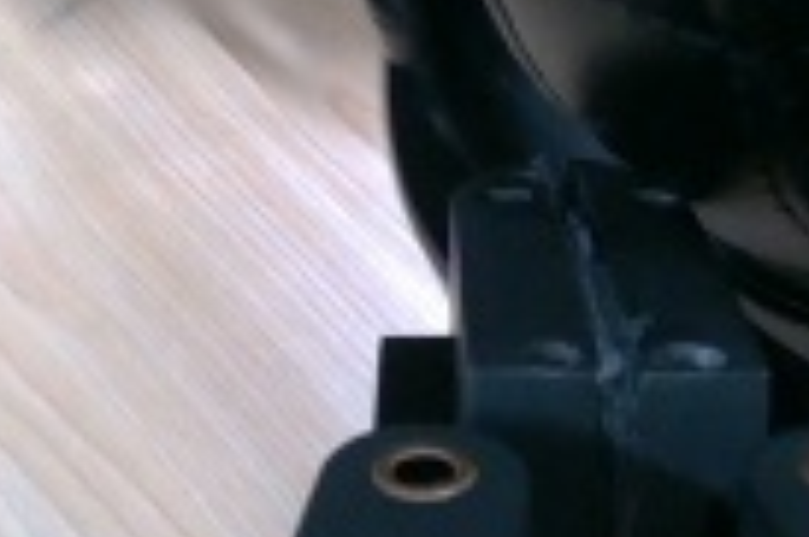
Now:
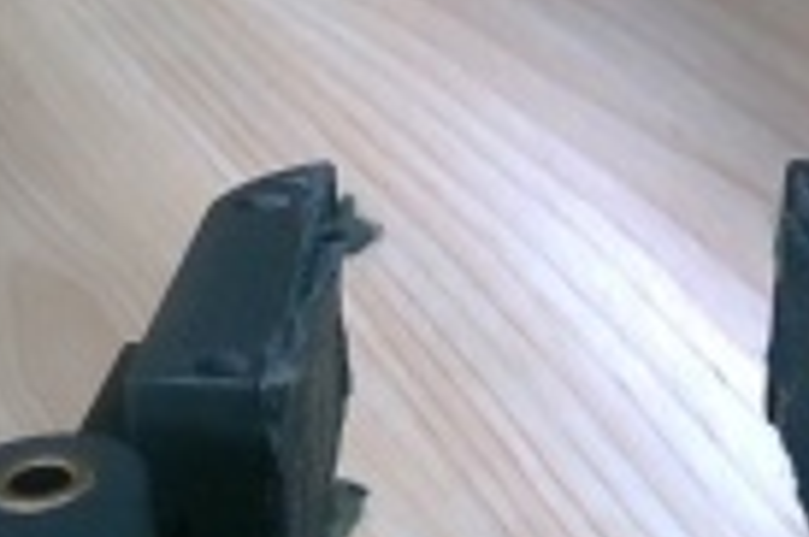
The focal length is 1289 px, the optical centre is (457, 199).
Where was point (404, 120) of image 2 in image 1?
out of view
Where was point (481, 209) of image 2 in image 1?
out of view
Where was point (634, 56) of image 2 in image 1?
out of view
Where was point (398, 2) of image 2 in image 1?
out of view
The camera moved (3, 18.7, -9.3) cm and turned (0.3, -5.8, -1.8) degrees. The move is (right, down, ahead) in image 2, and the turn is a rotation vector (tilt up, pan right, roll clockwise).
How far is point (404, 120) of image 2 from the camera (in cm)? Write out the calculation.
In image 1: out of view, so can't triangulate
Estimated depth: about 29.2 cm
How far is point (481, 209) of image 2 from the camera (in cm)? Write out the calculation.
In image 1: out of view, so can't triangulate
Estimated depth: about 27.1 cm
